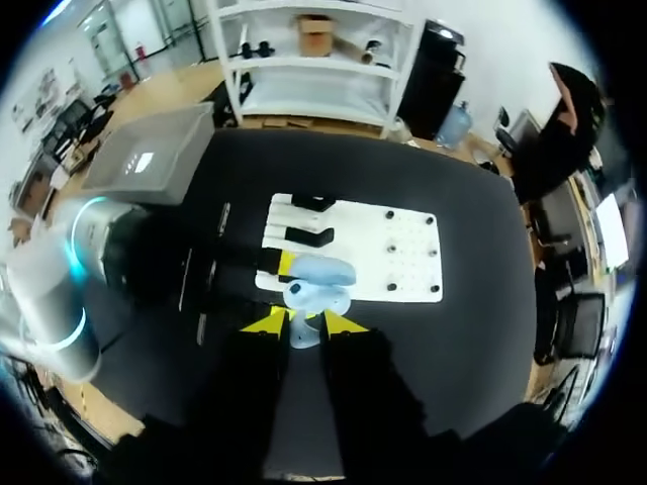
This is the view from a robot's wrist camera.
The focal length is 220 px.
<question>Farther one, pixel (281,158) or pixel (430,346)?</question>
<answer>Pixel (281,158) sits farther back.</answer>
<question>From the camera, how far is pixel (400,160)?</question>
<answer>It's roughly 0.405 meters from the lens.</answer>
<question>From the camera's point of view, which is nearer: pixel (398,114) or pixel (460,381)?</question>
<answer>Pretty sure it's pixel (460,381).</answer>
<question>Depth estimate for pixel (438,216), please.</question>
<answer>About 0.356 meters.</answer>
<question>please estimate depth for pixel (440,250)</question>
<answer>It's roughly 0.329 meters from the lens.</answer>
